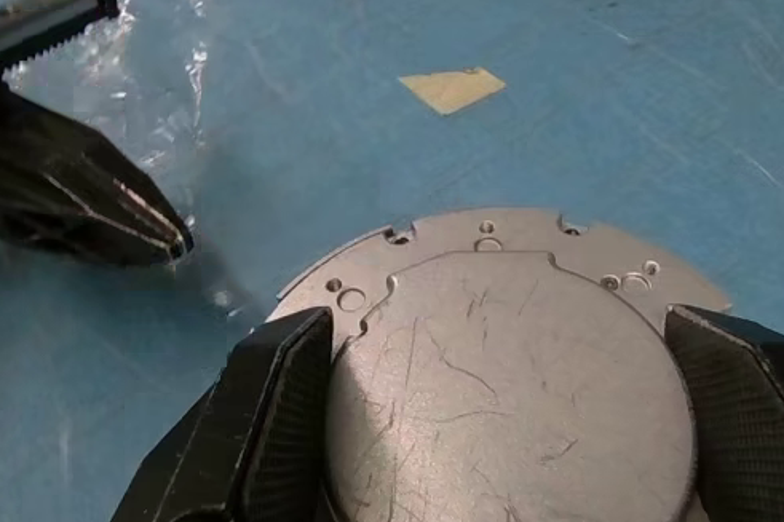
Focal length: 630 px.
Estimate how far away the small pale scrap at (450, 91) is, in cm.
21.5
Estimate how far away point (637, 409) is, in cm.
8.7
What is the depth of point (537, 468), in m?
0.08
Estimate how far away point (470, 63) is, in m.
0.22
